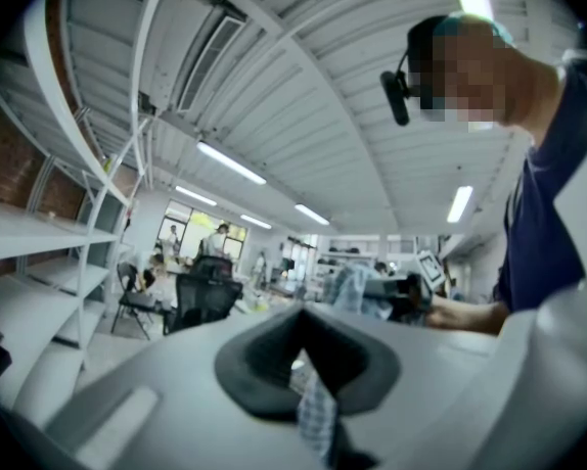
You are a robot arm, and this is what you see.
lens-to-garment at column 351, row 286 distance (meters): 0.20
lens-to-surface at column 204, row 138 distance (meters): 1.57
lens-to-surface at column 184, row 120 distance (meters): 1.66
lens-to-surface at column 408, row 230 distance (meters): 3.64
lens-to-surface at column 246, row 255 distance (meters): 4.59
lens-to-surface at column 294, row 259 distance (meters): 4.68
